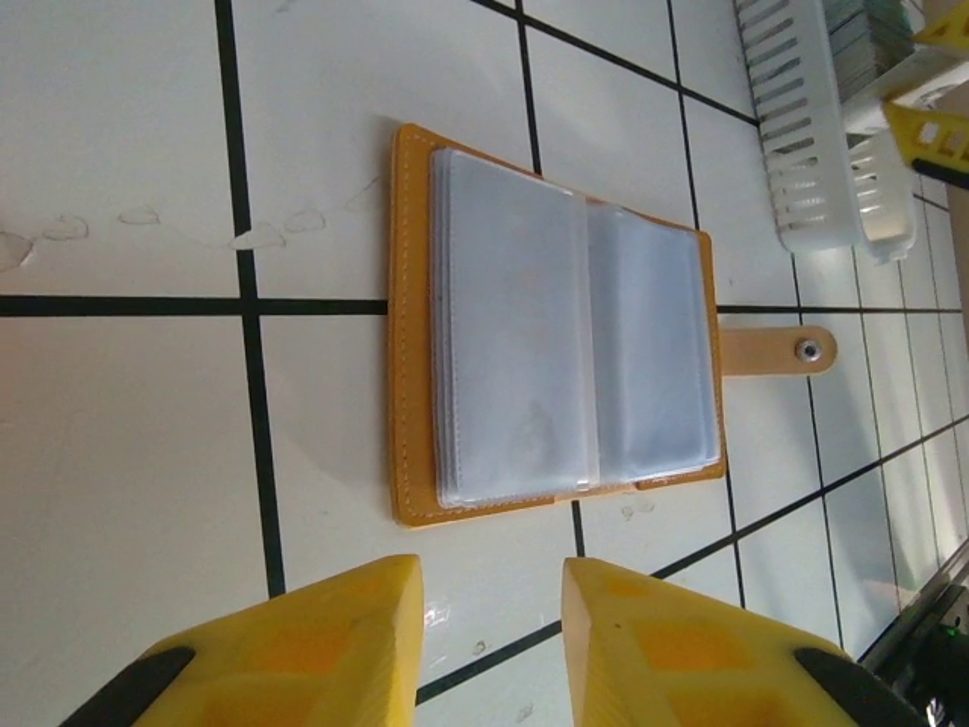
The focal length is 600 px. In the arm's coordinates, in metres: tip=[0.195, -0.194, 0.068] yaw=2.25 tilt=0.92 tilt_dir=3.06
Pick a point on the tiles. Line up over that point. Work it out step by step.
Tiles: at (121, 455)
Going straight down, the gripper lands at: (315, 544)
Gap right in the picture ≈ -0.041 m
Gap up in the picture ≈ 0.020 m
Picture right, in the arm's axes = (cos(yaw), sin(yaw)) = (cos(2.25), sin(2.25)) = (-0.628, 0.778)
Picture up, in the arm's axes = (-sin(yaw), cos(yaw)) = (-0.778, -0.628)
Move = gap right × picture right + gap up × picture up = -0.041 × (-0.628, 0.778) + 0.020 × (-0.778, -0.628) = (0.010, -0.044) m
Target = tip + move = (0.195, -0.194) + (0.010, -0.044) = (0.205, -0.238) m
Length of the move = √(0.010² + (-0.044)²) = 0.045 m
Lined up to begin with (within 0.02 m)? 0.045 ≥ 0.02, so no
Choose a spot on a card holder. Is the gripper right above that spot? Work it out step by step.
Card holder: at (553, 333)
Going straight down, the gripper lands at: (315, 544)
Gap right in the picture ≈ 0.071 m
Gap up in the picture ≈ 0.057 m
Picture right, in the arm's axes = (cos(yaw), sin(yaw)) = (cos(2.25), sin(2.25)) = (-0.628, 0.778)
Picture up, in the arm's axes = (-sin(yaw), cos(yaw)) = (-0.778, -0.628)
Move = gap right × picture right + gap up × picture up = 0.071 × (-0.628, 0.778) + 0.057 × (-0.778, -0.628) = (-0.089, 0.019) m
Target = tip + move = (0.195, -0.194) + (-0.089, 0.019) = (0.106, -0.175) m
Length of the move = √((-0.089)² + 0.019²) = 0.091 m
Lined up (within 0.02 m)? 0.091 ≥ 0.02, so no
